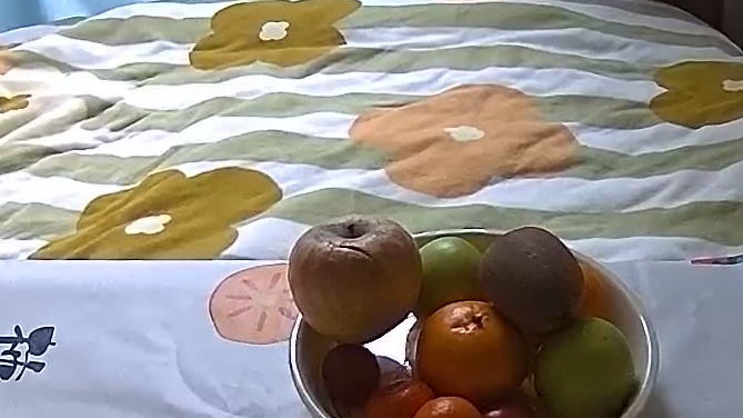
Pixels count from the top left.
Scanning the image from right to left, is the orange at pixel [472, 352] passed before the green apple at pixel [585, 371]? Answer: No
After swapping the positions of the green apple at pixel [585, 371] and the orange at pixel [472, 352] in an editor, which side of the orange at pixel [472, 352] is the green apple at pixel [585, 371] on, left or right? Answer: Left
A curtain is raised over the photo from its bottom edge. Which of the kiwi or the green apple at pixel [585, 371] gets covered first? Answer: The green apple
Say the kiwi is blown leftward. Does it drift toward the edge or the middle of the image? Answer: The middle
After turning the printed photo 180 degrees, which side of the big brown apple at pixel [355, 277] is the kiwi on, right or left? Answer: Left
